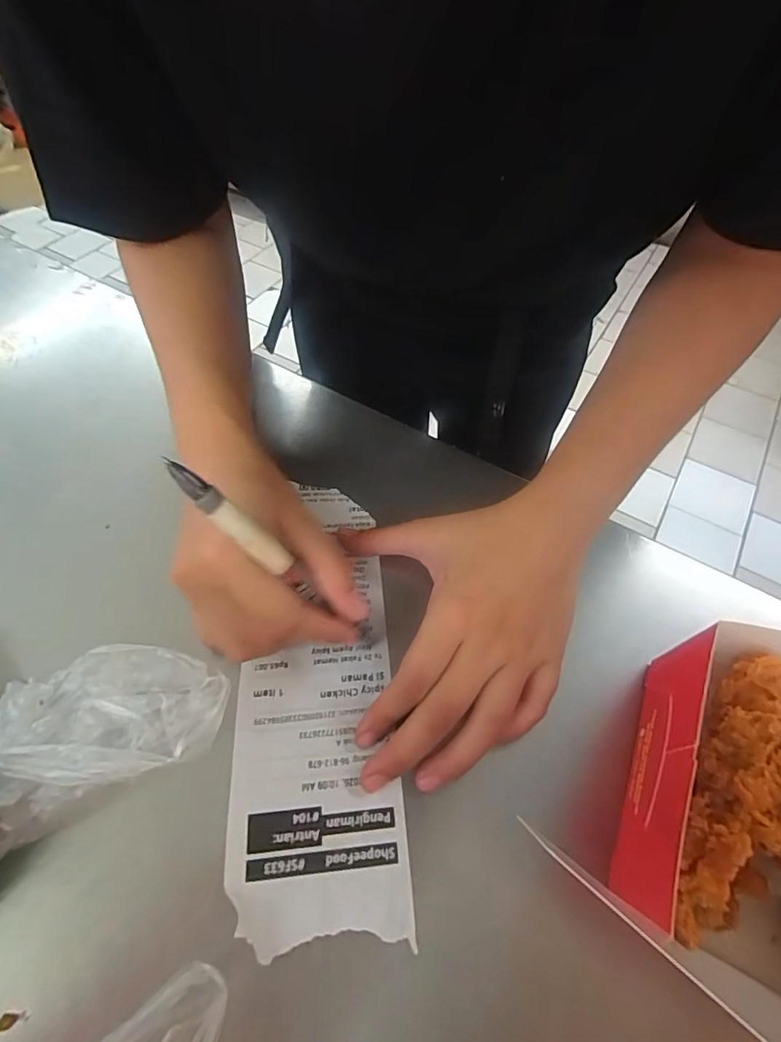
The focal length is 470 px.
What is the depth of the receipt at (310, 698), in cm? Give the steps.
Opposite edges: (294, 482), (331, 934)
Actual size ≈ 23.9 cm
Size in the image = √((331 − 294)² + (934 − 482)²) = 454 px
Depth = focal length × actual size / size in the image = 470 × 23.9 / 454 = 24.7 cm
